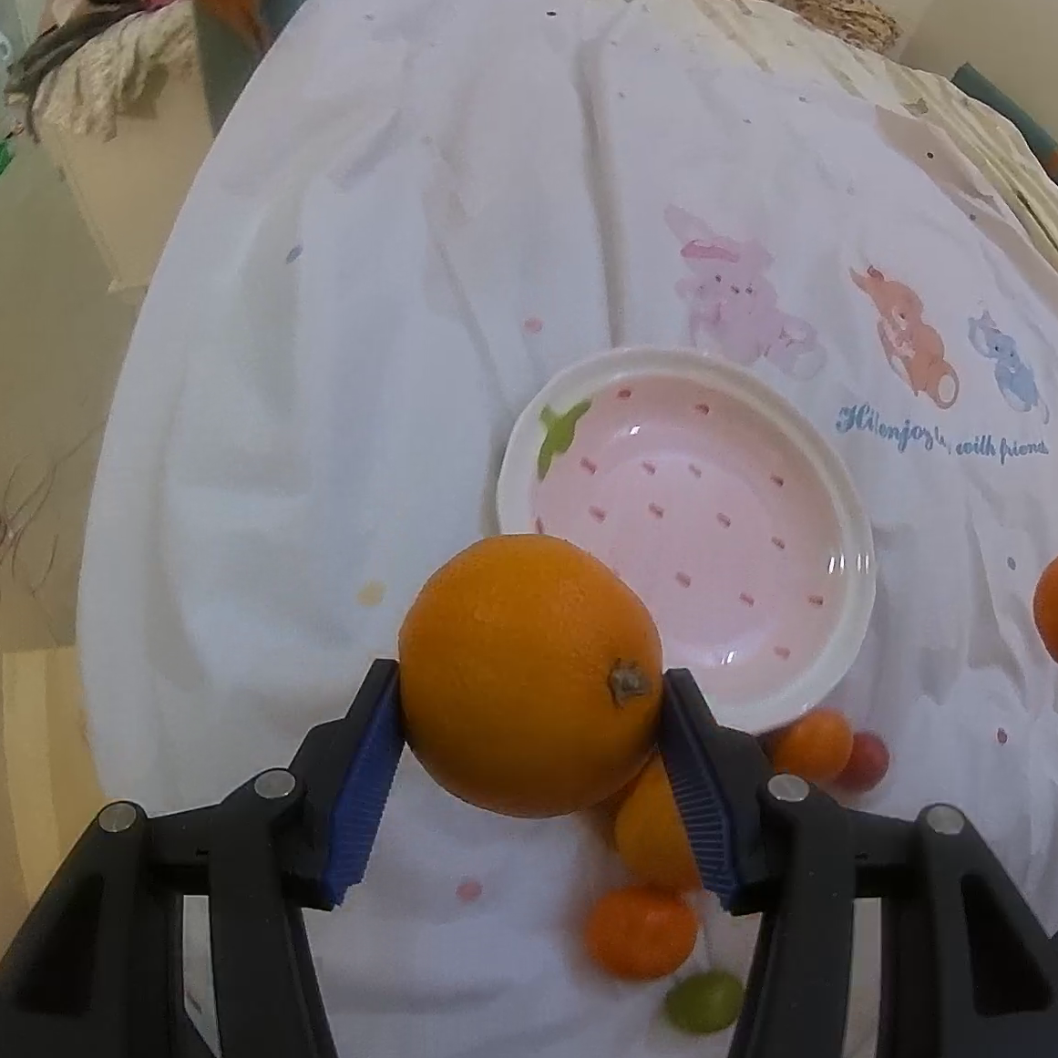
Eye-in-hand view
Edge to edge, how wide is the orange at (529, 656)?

approx. 5.1 cm

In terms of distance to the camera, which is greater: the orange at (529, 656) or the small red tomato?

the small red tomato

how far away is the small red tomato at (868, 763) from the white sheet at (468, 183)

approx. 41.9 cm

